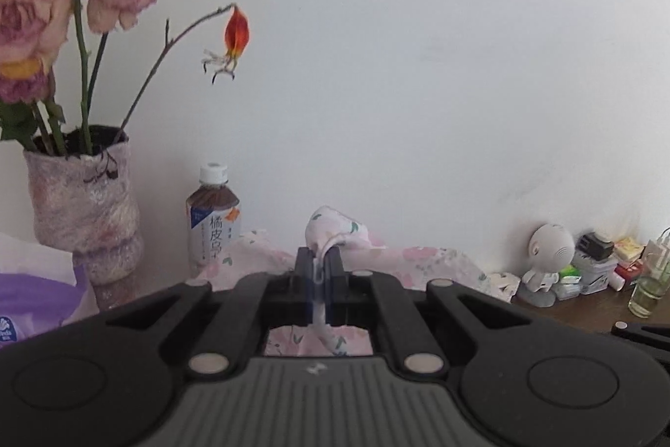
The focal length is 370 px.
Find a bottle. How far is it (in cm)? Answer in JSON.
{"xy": [212, 208], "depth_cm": 37.3}
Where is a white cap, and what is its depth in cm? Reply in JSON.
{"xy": [212, 174], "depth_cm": 37.7}
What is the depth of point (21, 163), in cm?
38.1
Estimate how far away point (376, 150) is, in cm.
45.7
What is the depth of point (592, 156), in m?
0.524
